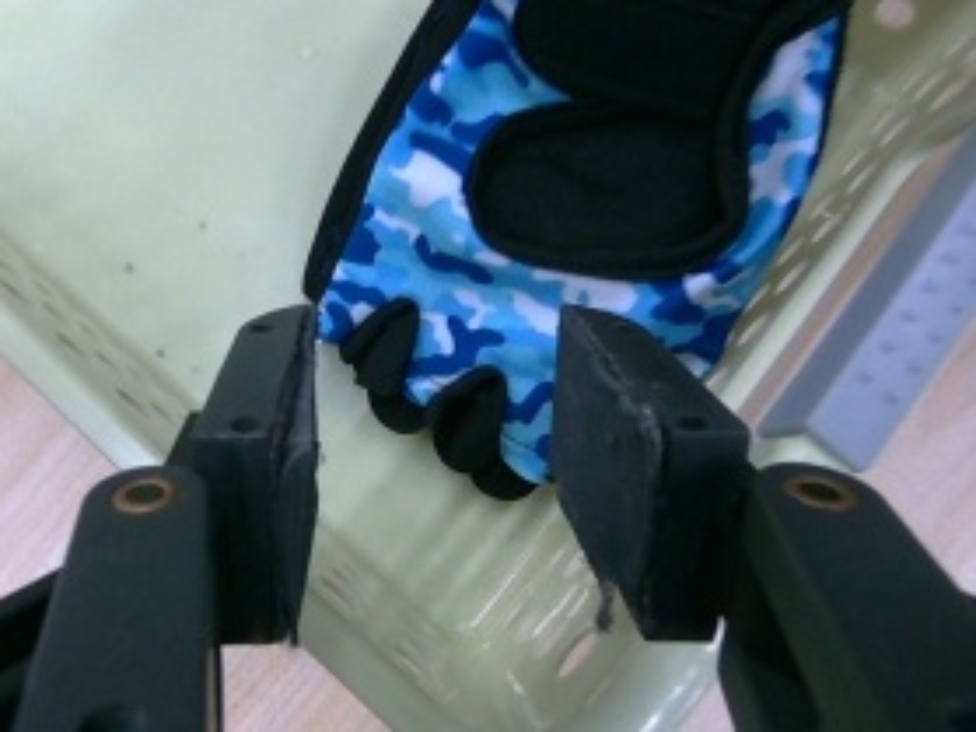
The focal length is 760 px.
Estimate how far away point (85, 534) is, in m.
0.065
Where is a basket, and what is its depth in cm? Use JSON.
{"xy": [71, 75], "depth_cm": 22.5}
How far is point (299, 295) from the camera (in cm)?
20.2
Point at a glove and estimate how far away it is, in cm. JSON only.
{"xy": [582, 162], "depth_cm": 16.0}
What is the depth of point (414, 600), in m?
0.178
